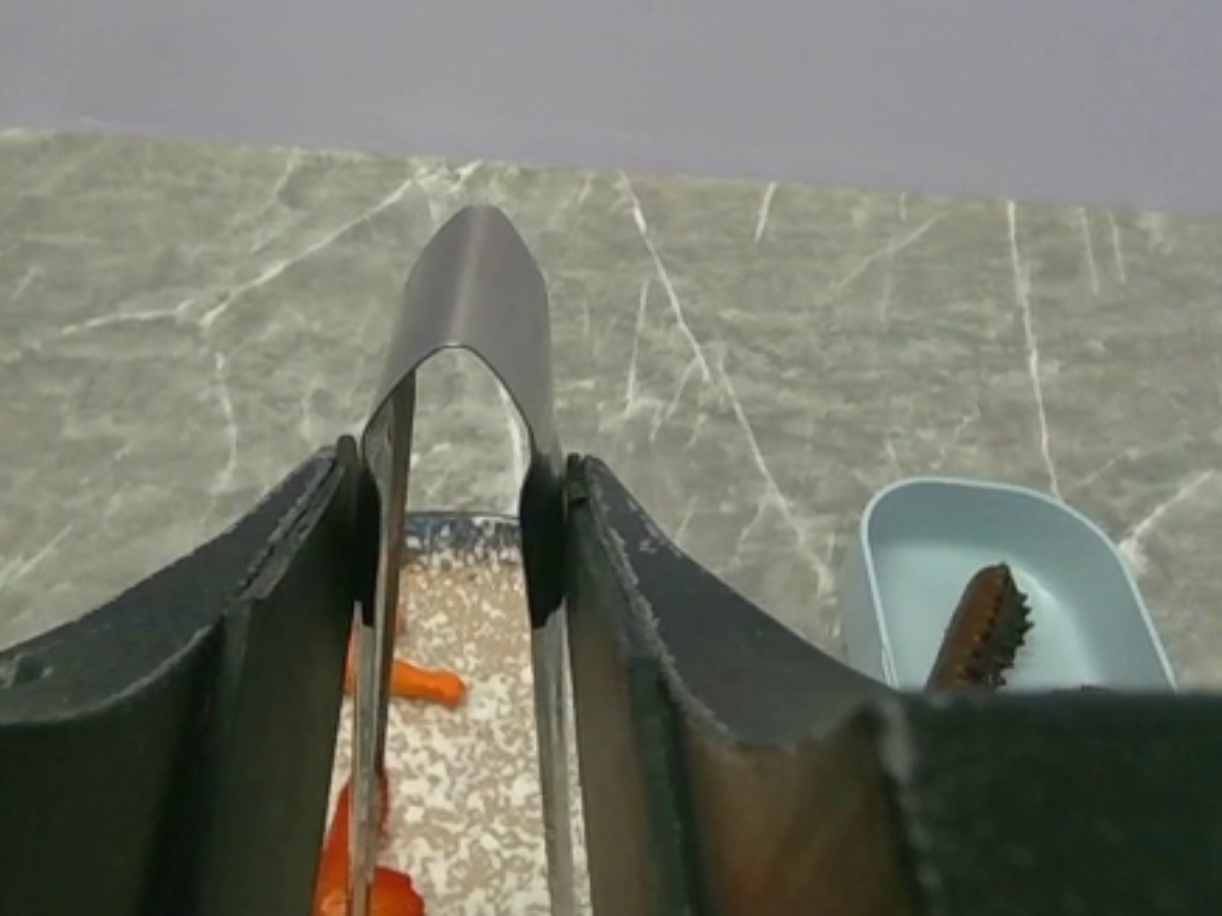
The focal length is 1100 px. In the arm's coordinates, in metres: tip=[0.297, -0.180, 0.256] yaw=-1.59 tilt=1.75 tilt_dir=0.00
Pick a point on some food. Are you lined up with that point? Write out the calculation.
Food: at (990, 625)
Going straight down, the gripper lands at: (463, 474)
Gap right in the image ≈ 0.204 m
Gap up in the image ≈ 0.136 m, ignoring height (the point only appears below the landing spot because of the viewpoint)
Image right, in the arm's axes = (cos(yaw), sin(yaw)) = (cos(-1.59), sin(-1.59)) = (-0.019, -1.000)
Image up, in the arm's axes = (-sin(yaw), cos(yaw)) = (1.000, -0.019)
Move = gap right × image right + gap up × image up = 0.204 × (-0.019, -1.000) + 0.136 × (1.000, -0.019) = (0.132, -0.207) m
Target = tip + move = (0.297, -0.180) + (0.132, -0.207) = (0.429, -0.387) m
Distance to move = √(0.132² + (-0.207)²) = 0.246 m
Lined up (within 0.02 m)? 0.246 ≥ 0.02, so no
